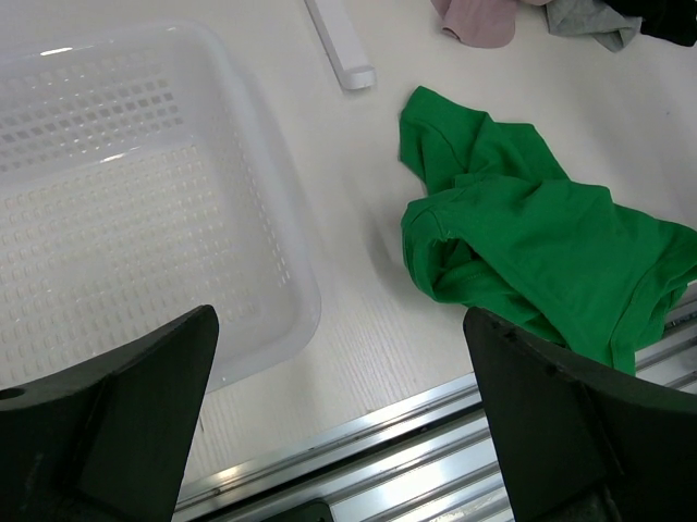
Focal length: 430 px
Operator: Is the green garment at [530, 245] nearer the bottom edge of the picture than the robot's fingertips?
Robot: No.
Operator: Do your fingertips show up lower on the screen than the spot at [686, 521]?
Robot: No.
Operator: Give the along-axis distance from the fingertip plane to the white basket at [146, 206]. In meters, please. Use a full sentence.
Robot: In the gripper's forward direction, the gap from the tips to the white basket measures 0.202 m.
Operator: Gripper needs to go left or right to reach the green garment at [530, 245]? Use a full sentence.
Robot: To bring the tool in line with the green garment, nudge it right.
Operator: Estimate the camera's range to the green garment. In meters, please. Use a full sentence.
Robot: In this image, the depth of the green garment is roughly 0.362 m.
